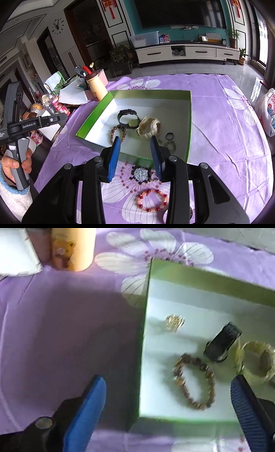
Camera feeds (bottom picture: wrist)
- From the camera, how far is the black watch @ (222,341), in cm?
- about 25.2cm
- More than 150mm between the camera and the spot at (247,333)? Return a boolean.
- true
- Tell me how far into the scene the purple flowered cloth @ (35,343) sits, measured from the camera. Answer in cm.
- about 27.0cm
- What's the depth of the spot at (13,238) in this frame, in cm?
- about 28.4cm
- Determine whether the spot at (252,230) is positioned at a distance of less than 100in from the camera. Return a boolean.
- true
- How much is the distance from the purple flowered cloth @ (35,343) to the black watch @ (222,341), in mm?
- about 224mm
